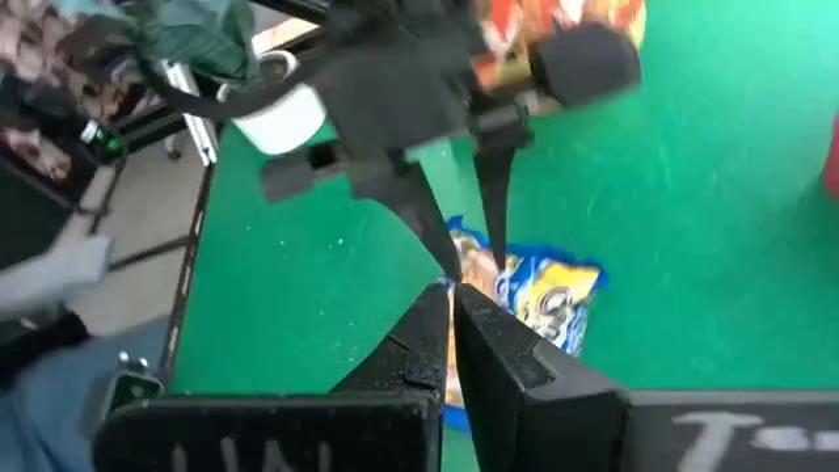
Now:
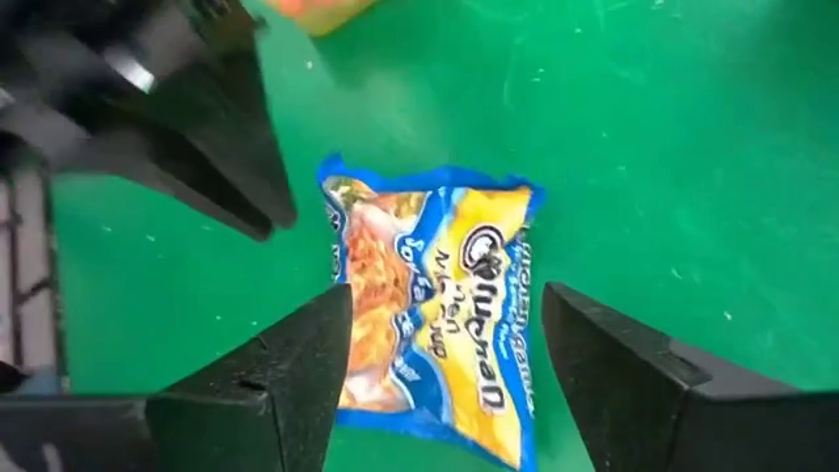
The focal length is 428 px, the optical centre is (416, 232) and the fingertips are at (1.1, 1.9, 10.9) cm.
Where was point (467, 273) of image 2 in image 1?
[545, 315]
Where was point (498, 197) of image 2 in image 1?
[574, 271]
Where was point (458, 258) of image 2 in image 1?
[536, 304]
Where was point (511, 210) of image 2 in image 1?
[582, 282]
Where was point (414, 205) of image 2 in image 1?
[511, 262]
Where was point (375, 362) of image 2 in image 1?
[453, 365]
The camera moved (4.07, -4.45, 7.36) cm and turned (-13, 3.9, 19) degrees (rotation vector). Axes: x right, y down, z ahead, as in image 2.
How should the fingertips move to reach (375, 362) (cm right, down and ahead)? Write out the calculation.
Match in image 1: (453, 365)
Lens distortion: small
With the camera's turn undone = (453, 365) rotated by (13, -3.9, -19) degrees = (447, 252)
Parallax in y = 252 - 362 = -110 px
Pixels from centre = 252 - 232 = 20 px
Depth = (focal length * move down - pixels from centre * move ahead) / parallax = (428 * (-4.45) - 20 * 7.36) / (-110) = (-1904.6 - 147.2) / (-110) = -2051.8 / (-110) = 18.7 cm
Right of the camera = (x - centre x) * depth / focal length = (375 - 416) * 18.7 / 428 = -1.8 cm
Down from the camera = (y - centre y) * depth / focal length = (362 - 232) * 18.7 / 428 = 5.7 cm
From the fingertips = (right, down, depth) - fingertips = (-1.8, 5.7, 18.7) - (1.1, 1.9, 10.9) = (-2.9, 3.8, 7.8) cm
Between the fingers? no
